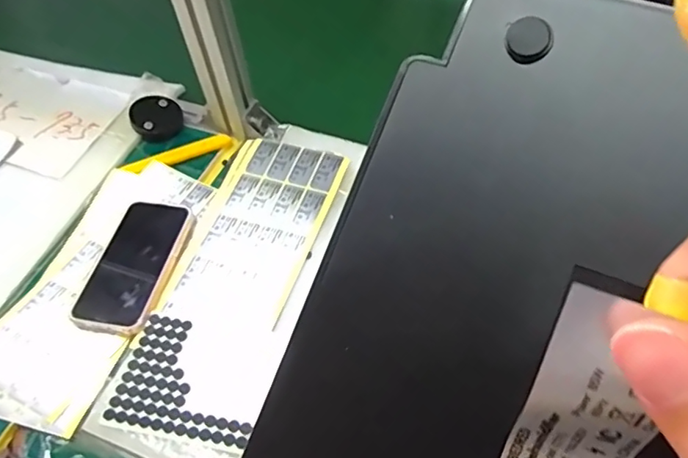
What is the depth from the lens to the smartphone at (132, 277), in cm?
55.0
